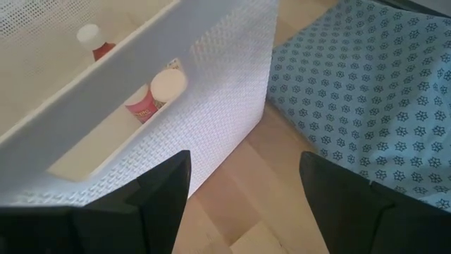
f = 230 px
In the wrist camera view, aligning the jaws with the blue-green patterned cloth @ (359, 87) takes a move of 148 mm to the right and 5 mm up.
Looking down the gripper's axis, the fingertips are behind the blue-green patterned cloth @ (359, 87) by 175 mm.
